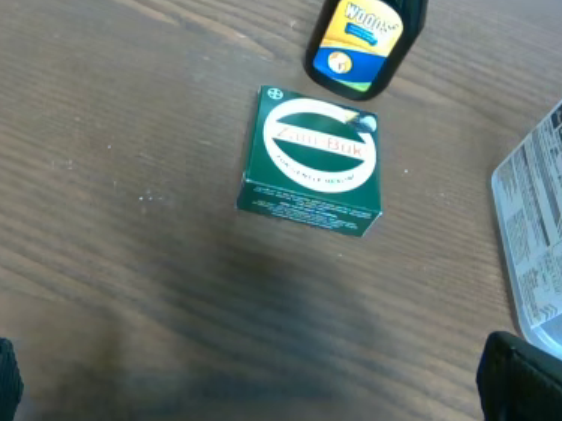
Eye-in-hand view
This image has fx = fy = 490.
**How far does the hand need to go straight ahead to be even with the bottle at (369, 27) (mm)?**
193 mm

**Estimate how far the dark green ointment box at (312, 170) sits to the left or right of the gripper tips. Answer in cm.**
right 3.5 cm

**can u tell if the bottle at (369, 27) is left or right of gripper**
right

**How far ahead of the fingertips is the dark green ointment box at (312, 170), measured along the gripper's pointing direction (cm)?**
13.5 cm

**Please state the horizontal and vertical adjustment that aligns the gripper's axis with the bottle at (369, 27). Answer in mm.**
right 69 mm, then up 36 mm

